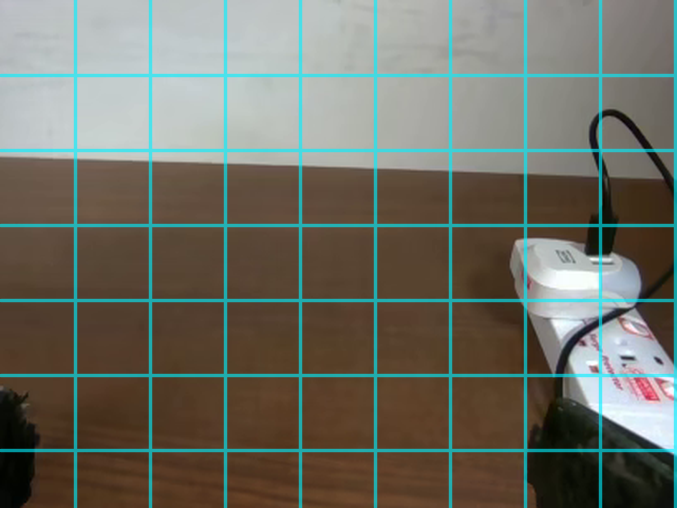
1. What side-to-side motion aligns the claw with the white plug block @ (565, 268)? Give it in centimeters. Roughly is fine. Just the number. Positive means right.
+17
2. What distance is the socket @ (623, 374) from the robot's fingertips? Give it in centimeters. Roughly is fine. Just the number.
28
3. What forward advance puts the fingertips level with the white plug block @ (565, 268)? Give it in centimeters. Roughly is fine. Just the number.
23
